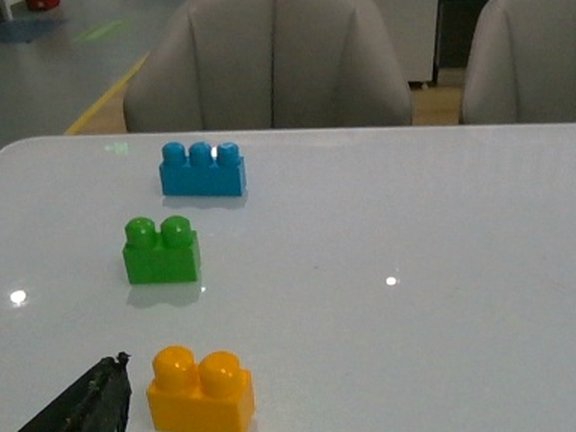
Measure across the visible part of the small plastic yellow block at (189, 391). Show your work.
Real span ≈ 6.8 cm
Edges: (149, 386), (252, 399)
Span in pixels = √((252 - 149)² + (399 - 386)²) = 104 px
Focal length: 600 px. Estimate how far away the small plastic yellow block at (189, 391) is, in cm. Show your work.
Depth = focal length × real span / span in pixels = 600 × 6.8 / 104 = 39.2 cm
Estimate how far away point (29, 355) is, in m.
0.485
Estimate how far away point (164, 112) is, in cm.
101.9
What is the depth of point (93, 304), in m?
0.540
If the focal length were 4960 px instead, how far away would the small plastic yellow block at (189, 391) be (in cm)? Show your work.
Depth = focal length × real span / span in pixels = 4960 × 6.8 / 104 = 324.3 cm
